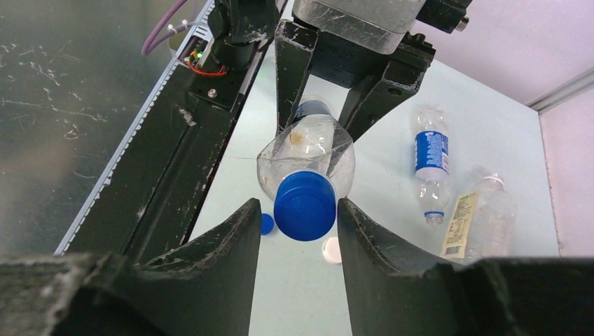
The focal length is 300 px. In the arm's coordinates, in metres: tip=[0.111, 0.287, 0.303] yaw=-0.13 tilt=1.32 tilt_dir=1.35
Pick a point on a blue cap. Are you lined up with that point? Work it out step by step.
Blue cap: pixel (306, 199)
Going straight down, the gripper lands at: (298, 204)
Offset right in the image ≈ 0.000 m
Offset up in the image ≈ -0.001 m
Image right, in the arm's axes = (cos(yaw), sin(yaw)) = (cos(-0.13), sin(-0.13)) = (0.992, -0.130)
Image up, in the arm's axes = (-sin(yaw), cos(yaw)) = (0.130, 0.992)
Move = offset right × image right + offset up × image up = 0.000 × (0.992, -0.130) + (-0.001) × (0.130, 0.992) = (0.000, -0.001) m
New position = tip + move = (0.111, 0.287) + (0.000, -0.001) = (0.111, 0.286) m
Distance to move = √(0.000² + (-0.001)²) = 0.001 m
Lined up (within 0.02 m)? 0.001 < 0.02, so yes
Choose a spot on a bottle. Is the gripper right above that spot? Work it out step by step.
Bottle: pixel (306, 161)
Going straight down, the gripper lands at: (298, 204)
Offset right in the image ≈ 0.009 m
Offset up in the image ≈ 0.030 m
Image right, in the arm's axes = (cos(yaw), sin(yaw)) = (cos(-0.13), sin(-0.13)) = (0.992, -0.130)
Image up, in the arm's axes = (-sin(yaw), cos(yaw)) = (0.130, 0.992)
Move = offset right × image right + offset up × image up = 0.009 × (0.992, -0.130) + 0.030 × (0.130, 0.992) = (0.013, 0.029) m
New position = tip + move = (0.111, 0.287) + (0.013, 0.029) = (0.124, 0.316) m
Distance to move = √(0.013² + 0.029²) = 0.032 m
Lined up (within 0.02 m)? 0.032 ≥ 0.02, so no
